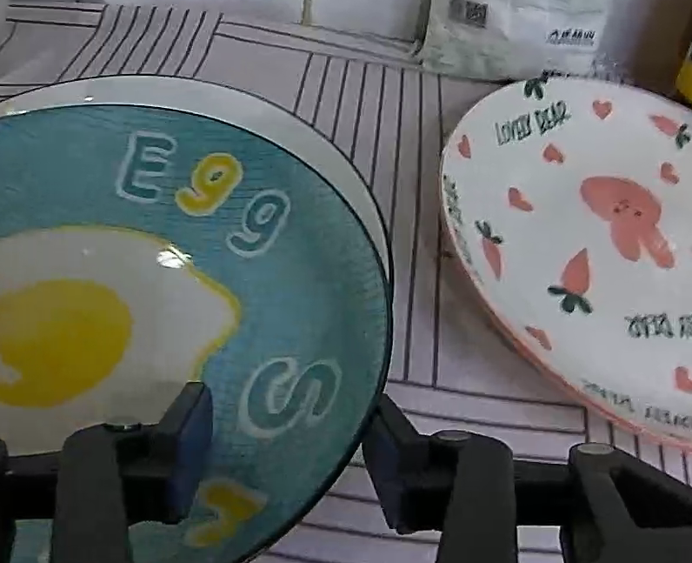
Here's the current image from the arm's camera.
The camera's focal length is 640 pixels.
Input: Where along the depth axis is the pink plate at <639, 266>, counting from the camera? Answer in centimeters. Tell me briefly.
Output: Close to 25.8 cm.
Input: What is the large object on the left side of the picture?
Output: It is a teal plate decorated with a fried egg and lettering.
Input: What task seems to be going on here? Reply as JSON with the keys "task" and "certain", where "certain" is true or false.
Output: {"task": "handling or moving plates on a table", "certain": false}
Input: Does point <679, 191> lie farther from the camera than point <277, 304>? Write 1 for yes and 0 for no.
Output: 1
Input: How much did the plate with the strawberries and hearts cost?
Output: The photo doesn't show a price, so I can't tell what it cost.
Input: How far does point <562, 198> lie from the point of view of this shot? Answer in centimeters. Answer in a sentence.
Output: The depth is 27.8 cm.
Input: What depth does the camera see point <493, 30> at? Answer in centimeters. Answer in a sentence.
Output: It's roughly 30.1 cm from the lens.
